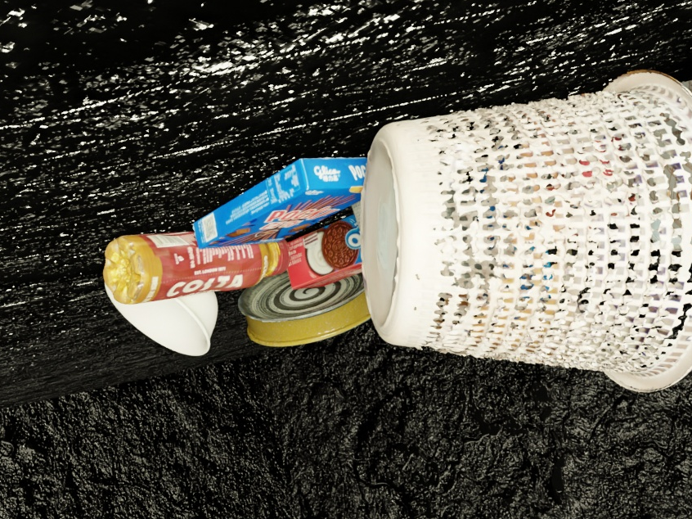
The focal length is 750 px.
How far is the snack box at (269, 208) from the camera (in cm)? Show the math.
Endpoints: (197, 245), (367, 160)
Physical size ≈ 15.5 cm
Size in the image = √((367 - 197)² + (245 - 160)²) = 190 px
Distance from the camera = focal length × physical size / size in the image = 750 × 15.5 / 190 = 61.2 cm
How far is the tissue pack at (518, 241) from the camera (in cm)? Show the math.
Endpoints: (501, 134), (503, 321)
Physical size ≈ 17.2 cm
Size in the image = √((503 - 501)² + (321 - 134)²) = 187 px
Distance from the camera = focal length × physical size / size in the image = 750 × 17.2 / 187 = 69.0 cm
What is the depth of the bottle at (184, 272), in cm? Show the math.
Endpoints: (102, 272), (288, 256)
Physical size ≈ 16.8 cm
Size in the image = √((288 - 102)² + (272 - 256)²) = 187 px
Distance from the camera = focal length × physical size / size in the image = 750 × 16.8 / 187 = 67.4 cm
